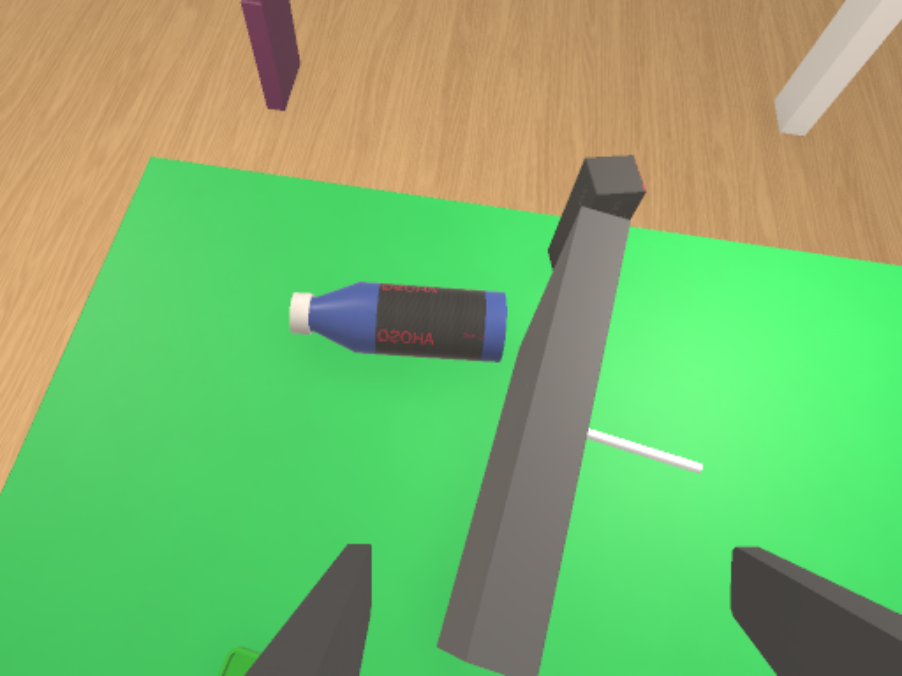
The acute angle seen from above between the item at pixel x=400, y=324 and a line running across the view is 2°.
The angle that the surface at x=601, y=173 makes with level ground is 1°.
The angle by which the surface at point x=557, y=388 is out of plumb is 90°.
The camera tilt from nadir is 26°.
